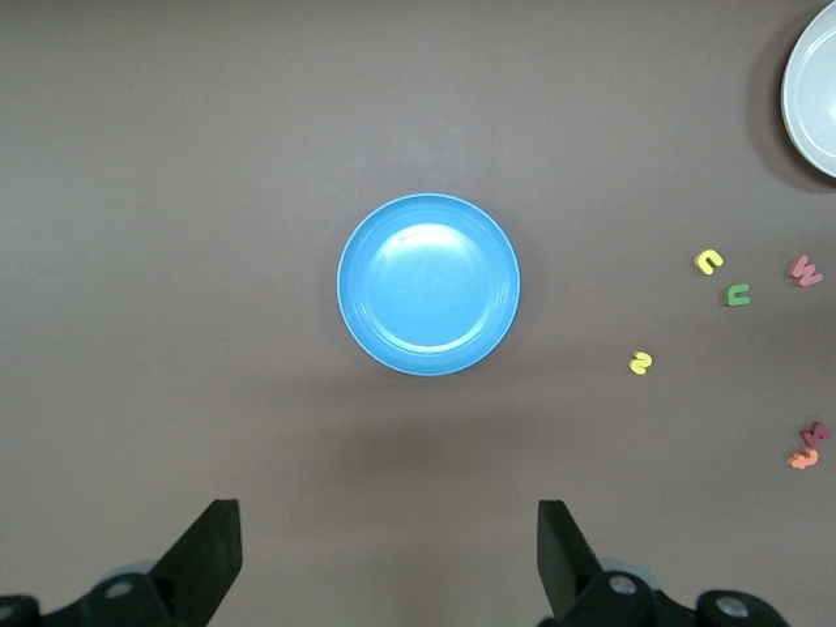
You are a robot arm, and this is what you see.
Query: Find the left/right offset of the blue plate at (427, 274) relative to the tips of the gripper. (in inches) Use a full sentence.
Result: The lateral offset of the blue plate at (427, 274) from the gripper fingertips is 0.6 inches right.
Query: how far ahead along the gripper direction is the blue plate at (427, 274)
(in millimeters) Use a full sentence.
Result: In the pointing direction, the distance still to close between the jaws and the blue plate at (427, 274) is 406 millimeters.
